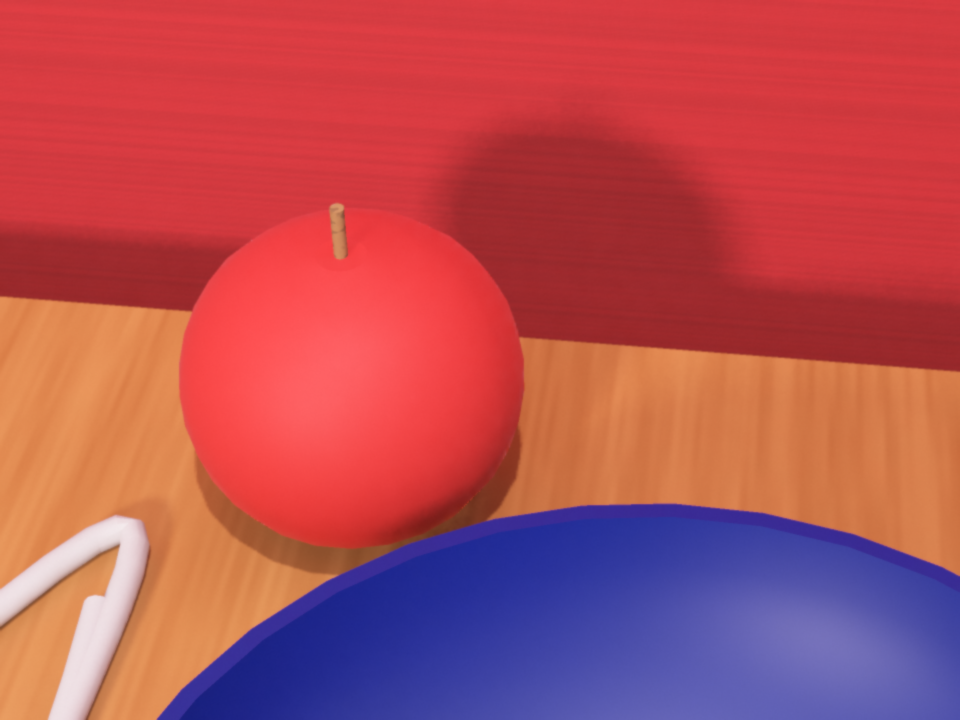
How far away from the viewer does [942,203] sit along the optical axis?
425mm

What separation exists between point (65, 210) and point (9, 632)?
0.500ft

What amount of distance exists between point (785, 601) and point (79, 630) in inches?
4.87

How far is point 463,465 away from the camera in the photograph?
326mm

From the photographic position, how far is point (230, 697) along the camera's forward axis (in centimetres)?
28.3

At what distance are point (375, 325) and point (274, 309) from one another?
0.02 meters

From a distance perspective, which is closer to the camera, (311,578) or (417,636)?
(417,636)

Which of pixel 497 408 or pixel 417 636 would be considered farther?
pixel 497 408

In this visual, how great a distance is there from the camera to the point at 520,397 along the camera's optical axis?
34.0 centimetres

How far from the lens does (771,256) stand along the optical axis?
0.44 metres

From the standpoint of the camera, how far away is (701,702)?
0.31m

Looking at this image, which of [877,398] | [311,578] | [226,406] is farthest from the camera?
[877,398]

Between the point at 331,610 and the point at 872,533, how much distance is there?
0.371 feet

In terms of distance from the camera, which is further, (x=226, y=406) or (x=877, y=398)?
(x=877, y=398)

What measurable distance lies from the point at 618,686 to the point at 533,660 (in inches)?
0.58

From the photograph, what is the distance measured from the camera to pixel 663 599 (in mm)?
307

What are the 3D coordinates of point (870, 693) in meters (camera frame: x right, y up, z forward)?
(0.062, -0.053, 0.299)

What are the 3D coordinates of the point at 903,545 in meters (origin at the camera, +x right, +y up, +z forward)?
(0.079, -0.034, 0.349)

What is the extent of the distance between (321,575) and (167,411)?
5.6 cm

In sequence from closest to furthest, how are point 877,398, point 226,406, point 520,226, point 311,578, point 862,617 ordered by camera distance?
1. point 862,617
2. point 226,406
3. point 311,578
4. point 877,398
5. point 520,226

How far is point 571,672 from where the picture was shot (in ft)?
1.01

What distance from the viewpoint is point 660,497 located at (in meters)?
0.36

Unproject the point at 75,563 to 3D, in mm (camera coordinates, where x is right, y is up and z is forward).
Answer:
(-75, -37, 346)
